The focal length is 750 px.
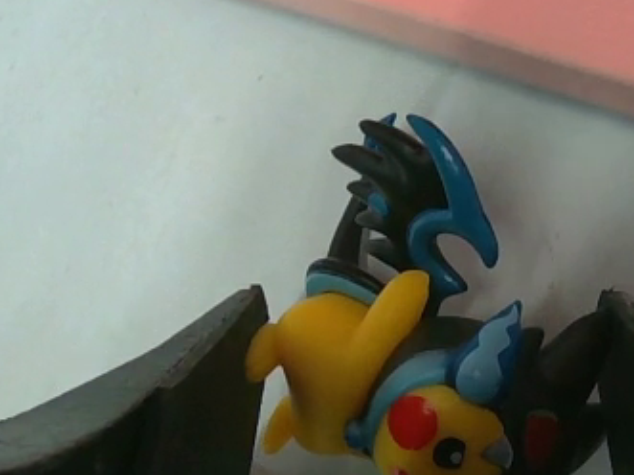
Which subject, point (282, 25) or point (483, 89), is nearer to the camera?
point (483, 89)

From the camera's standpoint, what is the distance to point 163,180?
0.632 ft

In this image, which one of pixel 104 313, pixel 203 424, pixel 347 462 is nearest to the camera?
pixel 203 424

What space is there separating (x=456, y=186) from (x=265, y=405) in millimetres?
70

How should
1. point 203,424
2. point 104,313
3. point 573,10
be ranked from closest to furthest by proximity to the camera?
point 203,424 < point 573,10 < point 104,313

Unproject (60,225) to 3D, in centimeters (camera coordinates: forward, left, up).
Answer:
(20.0, 6.3, 0.3)

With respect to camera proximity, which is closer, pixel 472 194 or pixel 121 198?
pixel 472 194

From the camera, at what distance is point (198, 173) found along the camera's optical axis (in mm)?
190

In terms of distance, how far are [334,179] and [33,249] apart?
0.08m

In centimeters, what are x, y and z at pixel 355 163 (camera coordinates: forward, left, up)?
(13.3, -0.7, 1.3)

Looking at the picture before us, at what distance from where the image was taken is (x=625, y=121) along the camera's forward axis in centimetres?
15.7

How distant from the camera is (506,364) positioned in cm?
11.3

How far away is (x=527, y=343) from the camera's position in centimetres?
11.8

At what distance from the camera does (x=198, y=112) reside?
194 millimetres

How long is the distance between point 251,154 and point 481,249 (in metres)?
0.07

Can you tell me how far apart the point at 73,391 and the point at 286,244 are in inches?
3.18

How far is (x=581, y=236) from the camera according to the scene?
0.507 ft

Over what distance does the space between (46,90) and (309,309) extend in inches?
4.59

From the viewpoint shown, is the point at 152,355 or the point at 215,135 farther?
the point at 215,135

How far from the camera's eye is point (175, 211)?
0.622ft

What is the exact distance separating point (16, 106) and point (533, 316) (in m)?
0.15

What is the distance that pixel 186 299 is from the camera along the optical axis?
7.18 inches

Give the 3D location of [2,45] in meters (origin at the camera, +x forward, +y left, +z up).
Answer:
(0.221, 0.086, 0.053)
